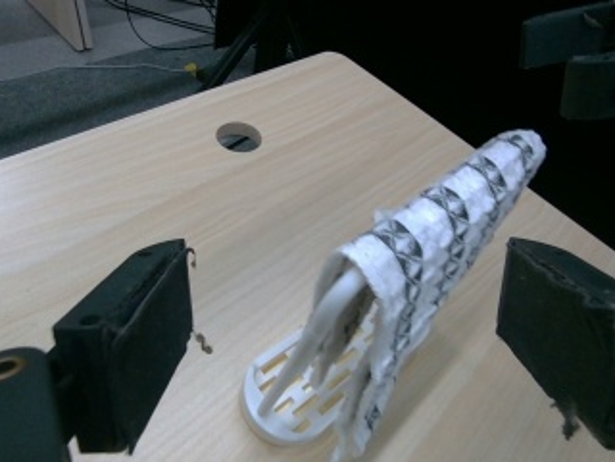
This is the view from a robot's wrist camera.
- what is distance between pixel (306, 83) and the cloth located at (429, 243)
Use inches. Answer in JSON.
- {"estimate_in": 17.4}
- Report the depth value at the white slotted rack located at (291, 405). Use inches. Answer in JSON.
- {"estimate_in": 11.1}
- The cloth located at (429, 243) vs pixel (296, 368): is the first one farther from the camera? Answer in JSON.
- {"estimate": false}
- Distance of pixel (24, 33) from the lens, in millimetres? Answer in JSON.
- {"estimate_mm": 1503}
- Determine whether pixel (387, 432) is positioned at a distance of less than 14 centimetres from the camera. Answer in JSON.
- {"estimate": false}
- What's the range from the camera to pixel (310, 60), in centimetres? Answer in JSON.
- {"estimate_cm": 58.3}
